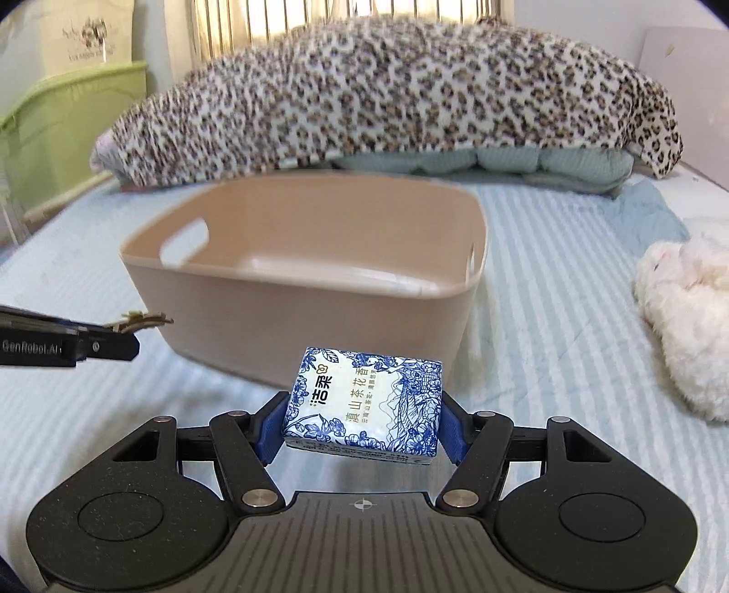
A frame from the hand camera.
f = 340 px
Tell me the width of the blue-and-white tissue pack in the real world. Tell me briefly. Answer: 54 mm wide.
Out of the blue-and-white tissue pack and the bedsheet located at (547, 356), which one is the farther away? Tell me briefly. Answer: The farther one is the bedsheet.
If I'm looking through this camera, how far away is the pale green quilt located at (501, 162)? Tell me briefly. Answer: It's 616 mm away.
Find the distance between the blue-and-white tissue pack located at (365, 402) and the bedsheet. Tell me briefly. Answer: They're about 237 mm apart.
